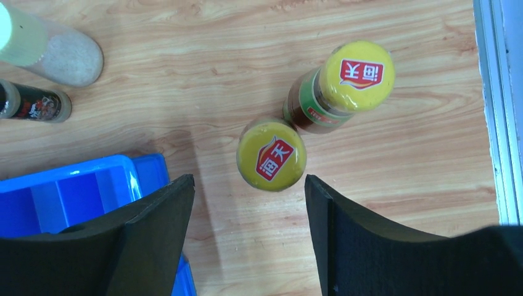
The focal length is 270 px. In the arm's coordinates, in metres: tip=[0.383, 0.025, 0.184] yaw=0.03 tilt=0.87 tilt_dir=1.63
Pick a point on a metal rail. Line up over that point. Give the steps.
Metal rail: at (496, 111)
Where the gripper would land: (248, 181)
Error right in the image ~ 0.291 m
Error up in the image ~ 0.063 m
Image right, in the arm's axes = (cos(yaw), sin(yaw)) = (cos(0.03), sin(0.03)) = (1.000, 0.030)
Image up, in the arm's axes = (-sin(yaw), cos(yaw)) = (-0.030, 1.000)
Move = error right * image right + error up * image up = 0.291 * (1.000, 0.030) + 0.063 * (-0.030, 1.000) = (0.289, 0.072) m
Target = tip + move = (0.383, 0.025) + (0.289, 0.072) = (0.672, 0.097) m
Distance to move = sqrt(0.289**2 + 0.072**2) = 0.298 m
Already lined up (within 0.02 m)? 0.298 >= 0.02, so no
